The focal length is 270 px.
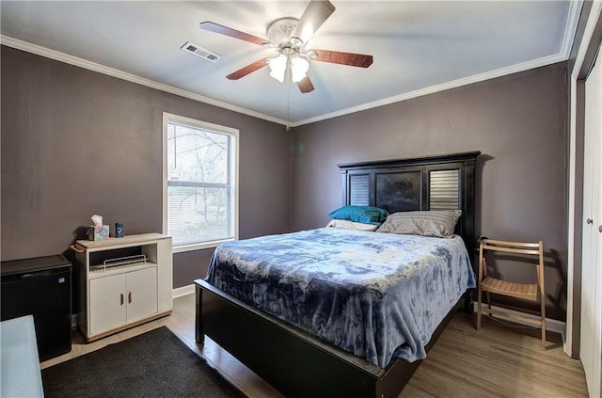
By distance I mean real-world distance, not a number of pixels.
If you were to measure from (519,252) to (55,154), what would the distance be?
4.44 meters

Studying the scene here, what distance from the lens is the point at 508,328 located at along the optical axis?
102 inches

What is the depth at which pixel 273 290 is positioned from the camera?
1.71m

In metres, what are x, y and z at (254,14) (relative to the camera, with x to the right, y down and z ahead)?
(-0.34, -1.34, 1.95)

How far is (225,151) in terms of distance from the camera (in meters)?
3.95

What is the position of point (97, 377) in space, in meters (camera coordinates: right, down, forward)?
(-1.45, 1.27, 1.91)

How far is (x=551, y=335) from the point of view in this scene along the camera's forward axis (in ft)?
8.14

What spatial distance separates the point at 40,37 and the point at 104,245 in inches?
71.9

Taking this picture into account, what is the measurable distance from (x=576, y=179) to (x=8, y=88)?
15.5 ft

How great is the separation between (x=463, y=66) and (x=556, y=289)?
2345 millimetres

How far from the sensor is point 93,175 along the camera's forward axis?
8.98ft

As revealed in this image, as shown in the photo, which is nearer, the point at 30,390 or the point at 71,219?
the point at 30,390

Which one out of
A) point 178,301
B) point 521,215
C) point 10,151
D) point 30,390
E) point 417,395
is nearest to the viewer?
point 30,390

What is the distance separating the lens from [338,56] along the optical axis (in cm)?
198

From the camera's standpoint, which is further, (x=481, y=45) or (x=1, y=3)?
(x=481, y=45)

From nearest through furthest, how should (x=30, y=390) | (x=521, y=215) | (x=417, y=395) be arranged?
(x=30, y=390) < (x=417, y=395) < (x=521, y=215)

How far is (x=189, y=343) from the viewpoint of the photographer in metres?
2.34

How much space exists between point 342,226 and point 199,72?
2450mm

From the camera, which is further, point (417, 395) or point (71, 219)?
point (71, 219)

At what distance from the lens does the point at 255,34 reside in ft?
7.20

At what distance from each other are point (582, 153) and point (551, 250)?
1.00m

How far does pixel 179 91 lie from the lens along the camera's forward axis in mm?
3350

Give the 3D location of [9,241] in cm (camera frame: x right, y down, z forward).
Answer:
(-249, 36, 229)
